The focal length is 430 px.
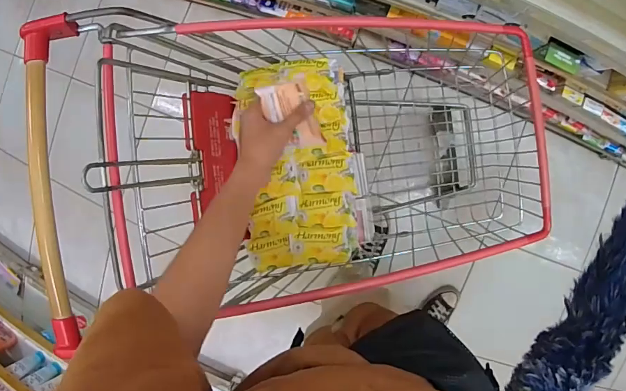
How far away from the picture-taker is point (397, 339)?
0.418 metres

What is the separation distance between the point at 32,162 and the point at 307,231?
425 mm

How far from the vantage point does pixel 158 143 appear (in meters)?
1.234

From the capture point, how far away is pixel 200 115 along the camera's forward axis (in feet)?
2.071

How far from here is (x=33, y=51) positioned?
0.416m

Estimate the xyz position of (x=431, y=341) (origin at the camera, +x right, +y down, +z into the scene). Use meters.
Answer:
(0.119, 0.151, 0.410)

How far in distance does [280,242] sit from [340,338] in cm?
23.9

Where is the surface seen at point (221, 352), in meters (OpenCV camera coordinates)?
(-0.301, 0.513, 1.314)

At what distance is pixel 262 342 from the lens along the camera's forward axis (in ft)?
4.587

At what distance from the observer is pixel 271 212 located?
698 millimetres

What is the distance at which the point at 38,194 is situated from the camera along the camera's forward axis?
1.408ft

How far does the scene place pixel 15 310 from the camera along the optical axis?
123.9 cm

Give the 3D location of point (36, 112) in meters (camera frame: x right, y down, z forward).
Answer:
(-0.332, -0.093, 0.430)

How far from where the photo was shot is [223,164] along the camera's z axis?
0.669 meters

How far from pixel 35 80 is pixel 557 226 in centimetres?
138.7
